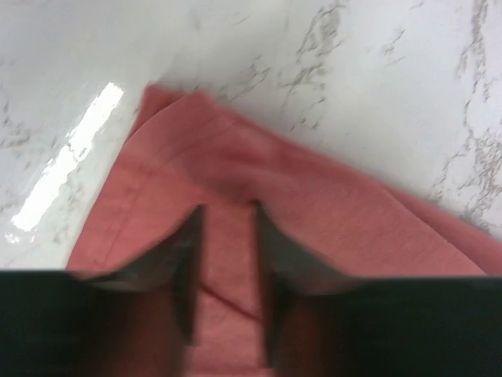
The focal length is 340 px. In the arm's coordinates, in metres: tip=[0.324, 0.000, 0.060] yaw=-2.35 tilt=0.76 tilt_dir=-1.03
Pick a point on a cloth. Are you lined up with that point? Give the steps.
Cloth: at (190, 153)
Spot straight below the gripper: (210, 192)
Offset right in the picture ≈ -0.011 m
Offset up in the picture ≈ 0.023 m
Picture right, in the arm's axes = (cos(yaw), sin(yaw)) = (cos(-2.35), sin(-2.35)) = (-0.703, -0.711)
Picture up, in the arm's axes = (-sin(yaw), cos(yaw)) = (0.711, -0.703)
Move = offset right × picture right + offset up × picture up = -0.011 × (-0.703, -0.711) + 0.023 × (0.711, -0.703) = (0.024, -0.008) m
New position = tip + move = (0.324, 0.000) + (0.024, -0.008) = (0.348, -0.008) m
Length of the move = √(0.024² + (-0.008)²) = 0.025 m
Lined up (within 0.02 m)? 0.025 ≥ 0.02, so no
